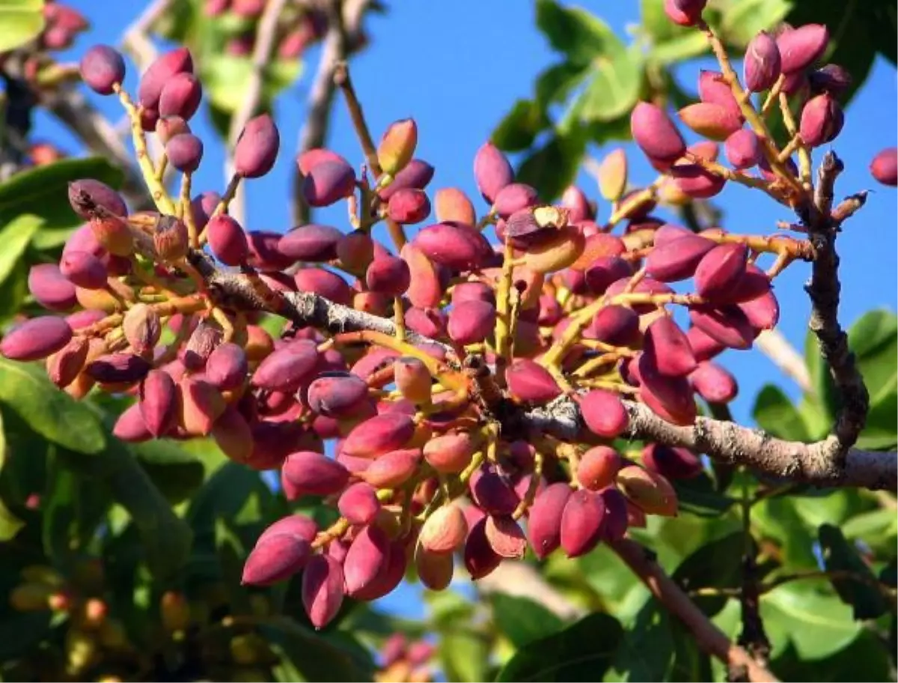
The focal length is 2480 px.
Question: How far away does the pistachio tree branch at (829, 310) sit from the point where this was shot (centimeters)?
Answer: It's 69.2 cm away.

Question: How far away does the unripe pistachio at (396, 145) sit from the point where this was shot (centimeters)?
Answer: It's 79.2 cm away.

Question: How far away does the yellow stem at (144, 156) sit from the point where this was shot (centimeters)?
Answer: It's 76.0 cm away.

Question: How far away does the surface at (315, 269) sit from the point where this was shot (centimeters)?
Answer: It's 75.3 cm away.

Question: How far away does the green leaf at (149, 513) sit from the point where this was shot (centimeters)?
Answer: It's 92.8 cm away.

